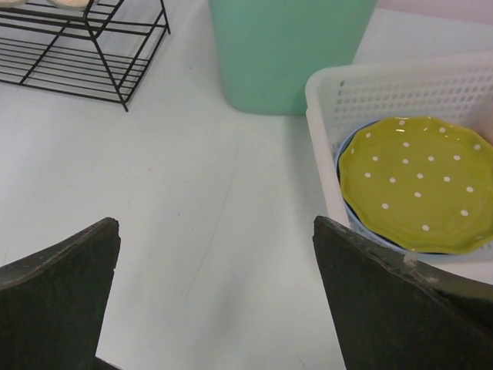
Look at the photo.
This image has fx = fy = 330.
**Question:** Compute the lateral displacement of the mint-green bin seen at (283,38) from the center of the fingertips.
**Answer:** 7.4 cm right

**Question:** Compute the lateral displacement of the yellow-green dotted plate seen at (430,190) from the center of the fingertips.
**Answer:** 26.3 cm right

**Question:** How much further along its pointing direction must the tool tip go to reach the level of the yellow-green dotted plate?
**Answer:** 17.0 cm

**Question:** The mint-green bin: still ahead of the fingertips after they advance 20 cm in the direction they face?
**Answer:** Yes

